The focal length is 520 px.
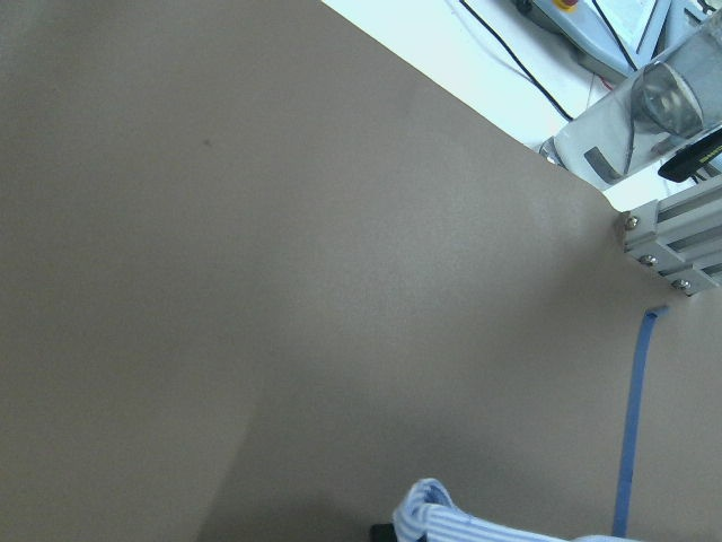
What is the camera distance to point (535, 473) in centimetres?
26.3

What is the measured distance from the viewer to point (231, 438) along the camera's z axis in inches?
8.16

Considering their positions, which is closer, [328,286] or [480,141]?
[328,286]

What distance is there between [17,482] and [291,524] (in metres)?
0.10

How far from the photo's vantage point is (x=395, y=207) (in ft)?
0.91

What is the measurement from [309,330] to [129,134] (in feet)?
0.38

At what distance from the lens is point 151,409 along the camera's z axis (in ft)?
0.65

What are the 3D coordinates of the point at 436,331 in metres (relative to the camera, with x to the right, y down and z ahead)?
(0.037, 0.029, 0.264)

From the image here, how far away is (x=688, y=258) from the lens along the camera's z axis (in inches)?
12.73

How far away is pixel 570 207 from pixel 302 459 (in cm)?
22.9

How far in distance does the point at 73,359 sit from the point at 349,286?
0.12 m

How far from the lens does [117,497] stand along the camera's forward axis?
0.18m

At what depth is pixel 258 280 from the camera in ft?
0.76

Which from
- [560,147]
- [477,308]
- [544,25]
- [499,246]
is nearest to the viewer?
[477,308]

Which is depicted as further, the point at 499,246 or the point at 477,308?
the point at 499,246

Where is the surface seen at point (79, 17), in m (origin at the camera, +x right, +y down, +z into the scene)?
(-0.124, -0.113, 0.230)

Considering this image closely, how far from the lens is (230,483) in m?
0.20

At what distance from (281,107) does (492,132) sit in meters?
0.14

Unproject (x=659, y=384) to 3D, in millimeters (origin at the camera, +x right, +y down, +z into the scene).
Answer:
(183, 68, 321)

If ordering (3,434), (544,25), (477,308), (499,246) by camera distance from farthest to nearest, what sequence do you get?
(544,25)
(499,246)
(477,308)
(3,434)

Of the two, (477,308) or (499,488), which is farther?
(477,308)

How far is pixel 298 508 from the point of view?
0.21m

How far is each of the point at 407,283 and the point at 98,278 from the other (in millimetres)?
140
